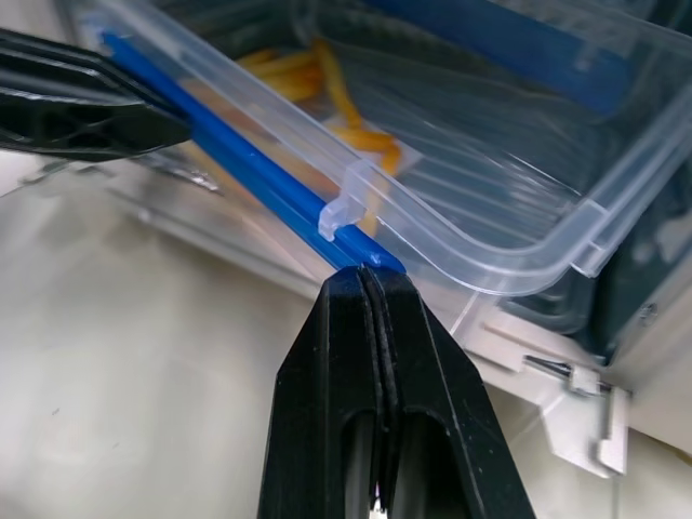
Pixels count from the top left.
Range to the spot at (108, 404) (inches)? about 6.3 in
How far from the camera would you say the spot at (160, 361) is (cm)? about 17.6 cm
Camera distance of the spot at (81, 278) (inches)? about 8.1 in
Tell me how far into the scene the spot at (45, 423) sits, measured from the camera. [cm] about 15.3 cm
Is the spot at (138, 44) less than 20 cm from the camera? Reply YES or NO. YES
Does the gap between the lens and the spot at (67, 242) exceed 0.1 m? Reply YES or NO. YES
